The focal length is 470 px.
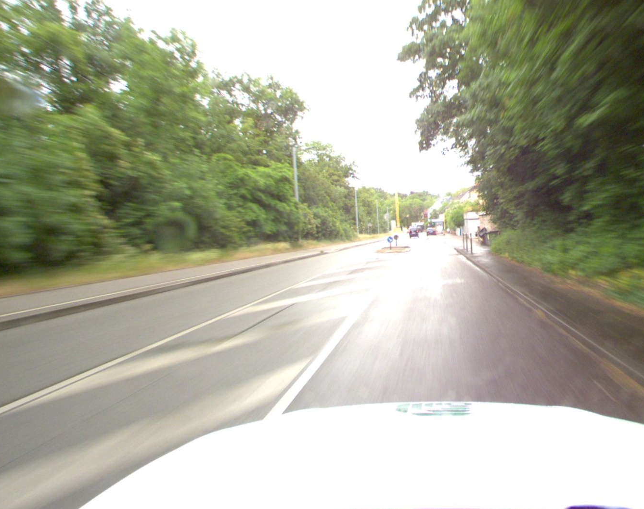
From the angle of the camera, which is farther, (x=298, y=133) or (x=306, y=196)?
(x=306, y=196)

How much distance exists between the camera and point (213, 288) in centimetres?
1393

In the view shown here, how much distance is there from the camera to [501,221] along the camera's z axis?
29.3 m

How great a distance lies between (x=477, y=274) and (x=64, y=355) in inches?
433

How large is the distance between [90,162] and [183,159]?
10.4 m

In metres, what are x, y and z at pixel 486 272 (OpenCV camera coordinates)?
(5.40, 0.61, 14.54)

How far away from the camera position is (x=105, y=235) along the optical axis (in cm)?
1950

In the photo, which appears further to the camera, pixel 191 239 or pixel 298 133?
pixel 298 133

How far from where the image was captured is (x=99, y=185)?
69.6 feet

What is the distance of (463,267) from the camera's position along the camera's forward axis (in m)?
16.8

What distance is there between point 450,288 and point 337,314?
4234 mm

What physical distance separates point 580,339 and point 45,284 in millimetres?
14067

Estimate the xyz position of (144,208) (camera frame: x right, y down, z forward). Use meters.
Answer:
(-7.46, -2.10, 22.86)

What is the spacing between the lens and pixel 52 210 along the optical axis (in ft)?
53.1

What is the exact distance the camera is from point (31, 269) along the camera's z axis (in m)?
16.2

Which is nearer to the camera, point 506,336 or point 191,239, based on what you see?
point 506,336

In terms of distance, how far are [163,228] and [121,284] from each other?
7.13 meters

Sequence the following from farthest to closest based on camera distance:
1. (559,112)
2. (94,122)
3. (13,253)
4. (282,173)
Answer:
(282,173)
(94,122)
(13,253)
(559,112)

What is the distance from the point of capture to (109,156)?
21.7 metres

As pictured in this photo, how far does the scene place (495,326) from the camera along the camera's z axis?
6787mm

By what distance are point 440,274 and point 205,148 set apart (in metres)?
27.1

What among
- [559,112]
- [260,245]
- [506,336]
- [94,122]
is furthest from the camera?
[260,245]

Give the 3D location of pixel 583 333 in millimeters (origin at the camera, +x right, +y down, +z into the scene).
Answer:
(3441, 1051, 5630)
